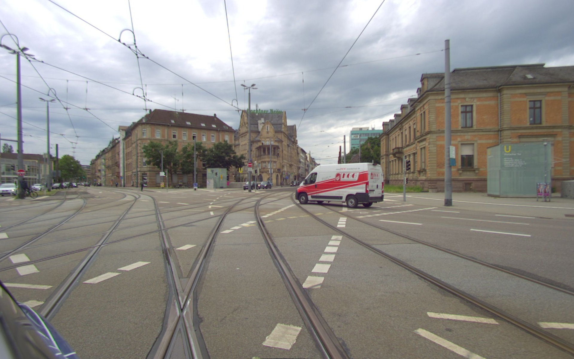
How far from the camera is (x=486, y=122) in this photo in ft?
104

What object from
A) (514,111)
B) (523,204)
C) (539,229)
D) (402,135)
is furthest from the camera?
(402,135)

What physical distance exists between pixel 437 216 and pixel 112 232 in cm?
1178

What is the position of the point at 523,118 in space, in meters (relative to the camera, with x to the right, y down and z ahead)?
(24.63, -5.89, 30.46)

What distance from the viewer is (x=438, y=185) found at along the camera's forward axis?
3249 centimetres

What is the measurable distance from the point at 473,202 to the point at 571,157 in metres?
19.9

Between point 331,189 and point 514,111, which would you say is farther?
point 514,111

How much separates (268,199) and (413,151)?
29813 millimetres

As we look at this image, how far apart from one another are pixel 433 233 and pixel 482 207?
439 inches

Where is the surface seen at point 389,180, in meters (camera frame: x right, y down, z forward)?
(5.83, 0.11, 16.21)

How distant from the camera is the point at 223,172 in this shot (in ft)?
208

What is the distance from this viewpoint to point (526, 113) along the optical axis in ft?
99.8

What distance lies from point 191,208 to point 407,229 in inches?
415

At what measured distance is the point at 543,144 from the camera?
2277cm

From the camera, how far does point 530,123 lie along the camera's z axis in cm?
3037

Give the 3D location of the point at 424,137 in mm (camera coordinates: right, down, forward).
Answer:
(16367, -4630, 34282)

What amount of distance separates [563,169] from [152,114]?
3020 inches

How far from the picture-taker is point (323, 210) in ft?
45.6

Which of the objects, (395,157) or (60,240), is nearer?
(60,240)

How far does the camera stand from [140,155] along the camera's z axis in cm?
7260

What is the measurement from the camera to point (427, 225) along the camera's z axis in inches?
369

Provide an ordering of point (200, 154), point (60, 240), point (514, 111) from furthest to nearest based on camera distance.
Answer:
point (200, 154)
point (514, 111)
point (60, 240)
